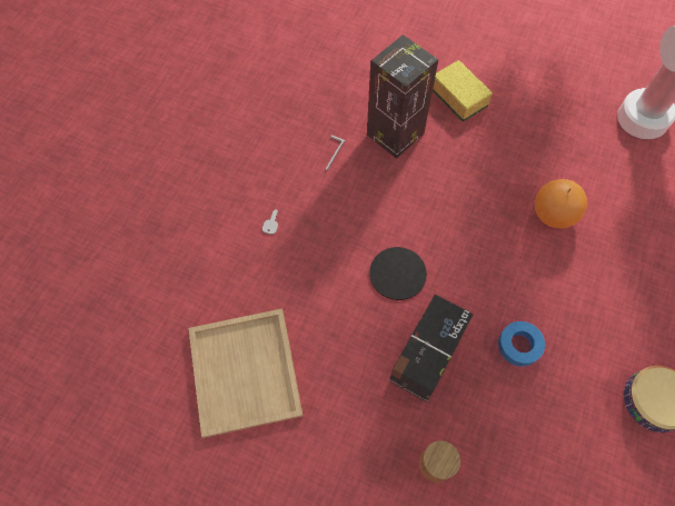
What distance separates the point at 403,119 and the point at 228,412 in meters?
0.499

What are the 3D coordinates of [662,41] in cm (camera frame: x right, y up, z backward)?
(47.5, 31.0, -89.4)

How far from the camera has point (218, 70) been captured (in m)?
1.095

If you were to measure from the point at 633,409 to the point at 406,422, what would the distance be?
0.303m

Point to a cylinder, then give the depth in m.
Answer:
(439, 462), 0.753 m

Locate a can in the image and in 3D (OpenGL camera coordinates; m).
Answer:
(661,399), at (0.428, -0.194, -0.802)

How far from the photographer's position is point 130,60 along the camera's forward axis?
110.8 centimetres

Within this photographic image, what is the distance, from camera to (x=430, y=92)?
0.928 metres

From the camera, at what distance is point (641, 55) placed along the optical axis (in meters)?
1.096

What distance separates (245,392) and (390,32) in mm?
707

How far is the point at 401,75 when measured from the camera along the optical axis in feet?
2.805

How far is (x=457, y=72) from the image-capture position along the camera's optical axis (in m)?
1.039

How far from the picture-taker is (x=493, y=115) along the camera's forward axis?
1.045m

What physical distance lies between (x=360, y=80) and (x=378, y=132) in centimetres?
14.3

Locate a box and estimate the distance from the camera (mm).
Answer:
(430, 347), 801 mm

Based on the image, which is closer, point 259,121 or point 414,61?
point 414,61

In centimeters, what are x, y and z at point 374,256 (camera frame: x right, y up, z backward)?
(5.6, -0.5, -93.4)

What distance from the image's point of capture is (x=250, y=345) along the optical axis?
0.873 meters

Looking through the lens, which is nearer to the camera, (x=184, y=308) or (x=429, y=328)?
(x=429, y=328)

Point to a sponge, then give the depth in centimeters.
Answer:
(462,90), 102.3 centimeters
